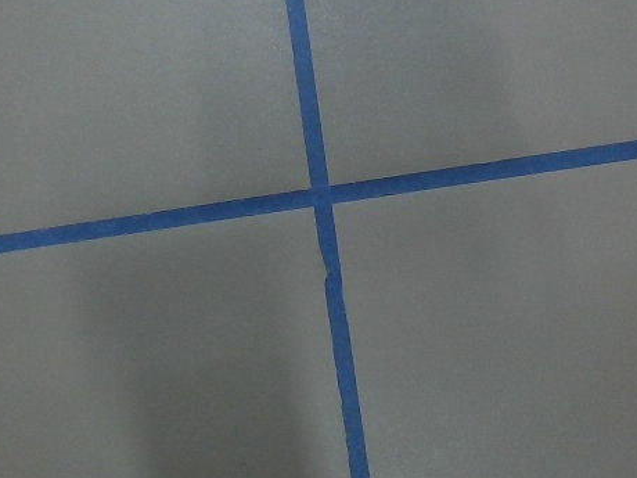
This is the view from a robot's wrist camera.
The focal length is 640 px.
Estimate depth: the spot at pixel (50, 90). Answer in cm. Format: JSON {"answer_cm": 36.3}
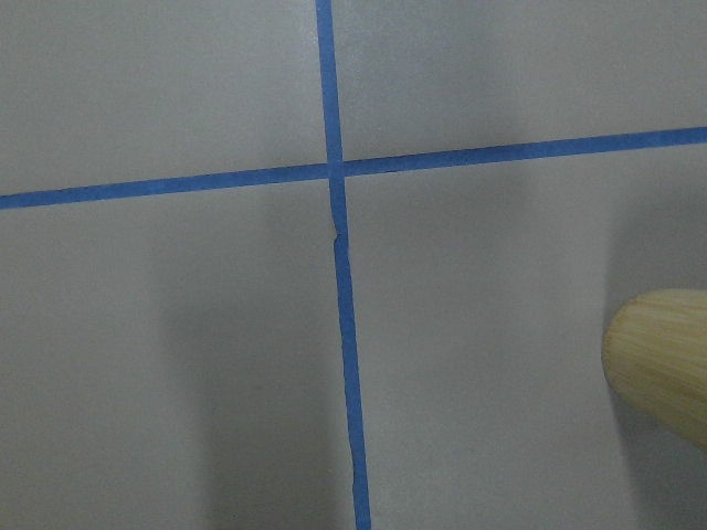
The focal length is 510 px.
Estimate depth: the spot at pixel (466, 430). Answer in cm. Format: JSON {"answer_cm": 32.9}
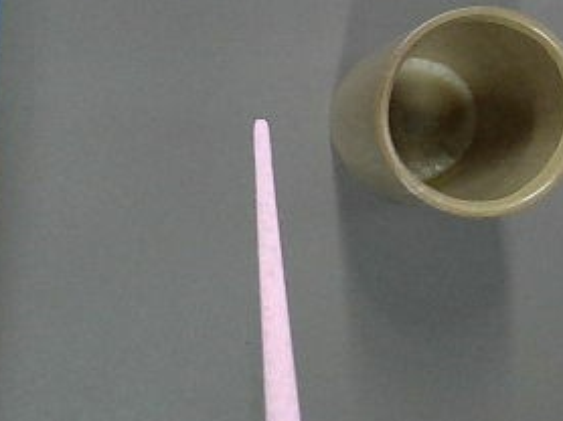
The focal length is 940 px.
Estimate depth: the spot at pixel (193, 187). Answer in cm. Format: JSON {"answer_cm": 48.7}
